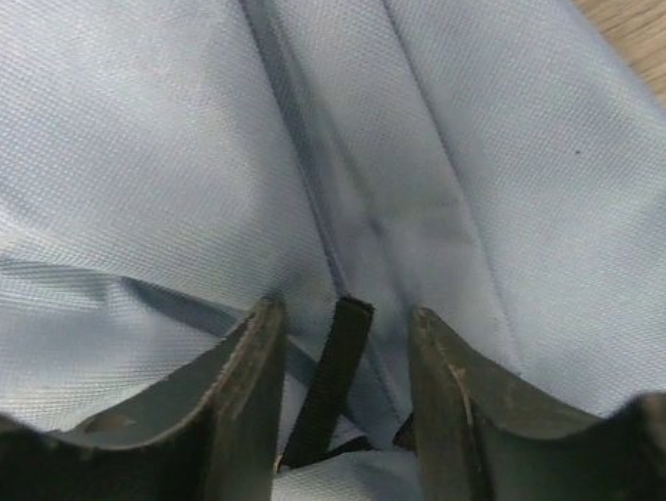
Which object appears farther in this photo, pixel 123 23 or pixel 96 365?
pixel 96 365

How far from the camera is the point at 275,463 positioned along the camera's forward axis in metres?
0.128

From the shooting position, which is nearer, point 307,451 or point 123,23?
point 123,23

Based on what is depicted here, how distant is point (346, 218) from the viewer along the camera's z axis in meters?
0.135

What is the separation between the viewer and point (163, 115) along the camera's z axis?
0.116 metres

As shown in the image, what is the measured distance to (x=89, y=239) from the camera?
4.74 inches

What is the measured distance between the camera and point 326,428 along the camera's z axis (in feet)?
0.456

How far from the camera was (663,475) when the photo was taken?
0.034m

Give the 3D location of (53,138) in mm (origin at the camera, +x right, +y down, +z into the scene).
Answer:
(-56, -22, 114)

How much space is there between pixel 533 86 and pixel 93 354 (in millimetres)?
115

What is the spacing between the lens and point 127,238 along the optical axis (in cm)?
12.3

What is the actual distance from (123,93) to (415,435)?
0.100 m

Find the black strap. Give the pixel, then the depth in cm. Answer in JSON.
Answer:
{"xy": [333, 367], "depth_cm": 13.9}

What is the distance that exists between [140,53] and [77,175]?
0.091ft

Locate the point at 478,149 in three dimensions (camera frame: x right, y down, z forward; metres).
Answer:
(0.032, -0.022, 0.124)

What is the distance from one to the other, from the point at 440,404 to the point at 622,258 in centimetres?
6.2

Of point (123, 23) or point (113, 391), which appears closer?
point (123, 23)

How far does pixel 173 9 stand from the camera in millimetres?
110
